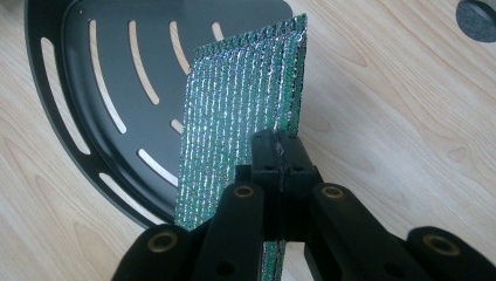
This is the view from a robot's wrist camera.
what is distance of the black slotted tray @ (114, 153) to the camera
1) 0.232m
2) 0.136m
1) 0.232m
